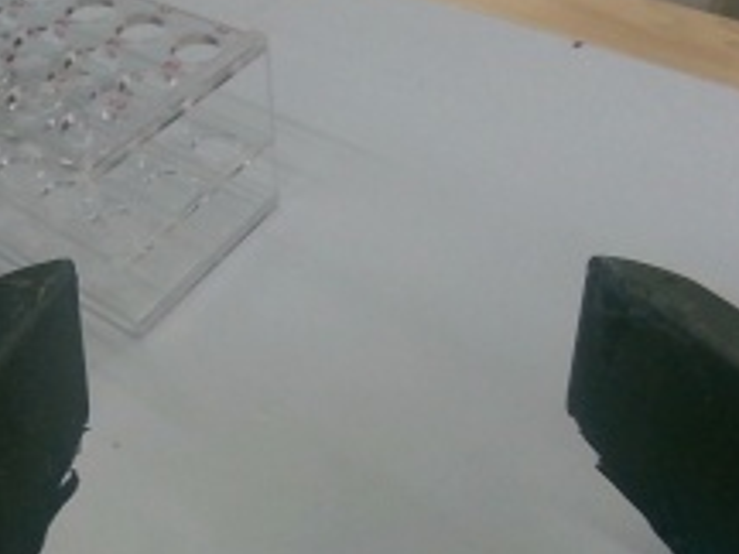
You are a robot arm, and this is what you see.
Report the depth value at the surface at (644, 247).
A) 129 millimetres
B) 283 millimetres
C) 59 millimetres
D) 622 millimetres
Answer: B
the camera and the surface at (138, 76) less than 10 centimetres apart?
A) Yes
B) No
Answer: B
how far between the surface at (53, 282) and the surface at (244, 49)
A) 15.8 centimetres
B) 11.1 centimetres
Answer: A
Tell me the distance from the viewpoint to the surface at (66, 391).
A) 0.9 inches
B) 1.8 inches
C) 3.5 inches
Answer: C
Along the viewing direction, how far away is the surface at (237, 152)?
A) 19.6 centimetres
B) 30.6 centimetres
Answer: B
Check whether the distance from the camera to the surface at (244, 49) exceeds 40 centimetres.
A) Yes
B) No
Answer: B
